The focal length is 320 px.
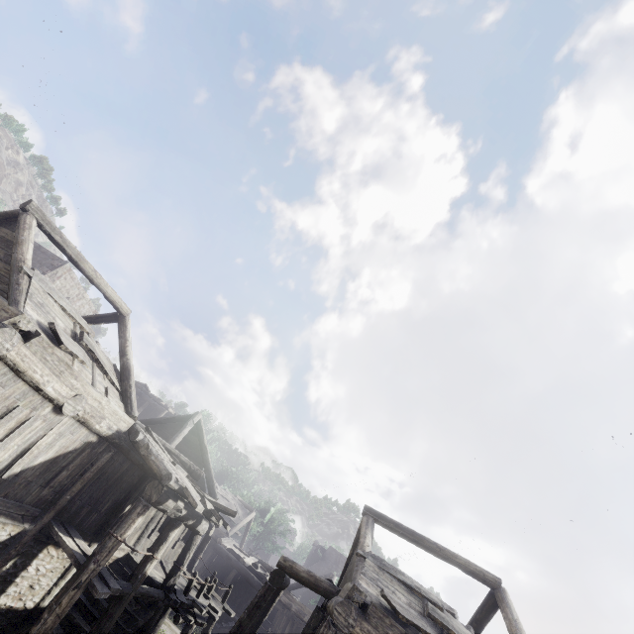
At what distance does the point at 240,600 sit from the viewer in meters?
23.8

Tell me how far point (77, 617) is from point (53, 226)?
12.0 m

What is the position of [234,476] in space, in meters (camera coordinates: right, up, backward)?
(-12.34, -23.86, -47.28)

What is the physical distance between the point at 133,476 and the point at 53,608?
3.94 m

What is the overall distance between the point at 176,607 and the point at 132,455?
6.36 m

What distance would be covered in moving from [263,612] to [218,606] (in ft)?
9.02

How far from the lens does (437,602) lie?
29.0 feet

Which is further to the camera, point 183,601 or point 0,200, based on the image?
point 0,200

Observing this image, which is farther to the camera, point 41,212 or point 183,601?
point 183,601

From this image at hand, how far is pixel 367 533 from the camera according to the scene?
1112 cm

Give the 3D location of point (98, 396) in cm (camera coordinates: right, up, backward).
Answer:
(-612, -223, -888)

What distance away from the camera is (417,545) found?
11906 mm

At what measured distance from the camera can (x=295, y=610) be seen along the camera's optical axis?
23609mm

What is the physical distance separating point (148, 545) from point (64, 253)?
1180cm

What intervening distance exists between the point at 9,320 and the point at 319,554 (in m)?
55.2

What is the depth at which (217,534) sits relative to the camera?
26625mm

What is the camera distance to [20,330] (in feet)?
23.3

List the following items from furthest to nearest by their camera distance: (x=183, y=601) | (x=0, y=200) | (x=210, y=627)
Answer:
(x=0, y=200)
(x=210, y=627)
(x=183, y=601)

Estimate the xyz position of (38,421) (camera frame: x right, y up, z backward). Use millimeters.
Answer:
(-6728, -2522, -7648)

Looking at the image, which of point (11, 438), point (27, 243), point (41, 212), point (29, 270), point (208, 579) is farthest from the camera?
point (208, 579)

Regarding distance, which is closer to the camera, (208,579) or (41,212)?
(41,212)

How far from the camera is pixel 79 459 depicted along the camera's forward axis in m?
8.93

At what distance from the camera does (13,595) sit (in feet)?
27.5
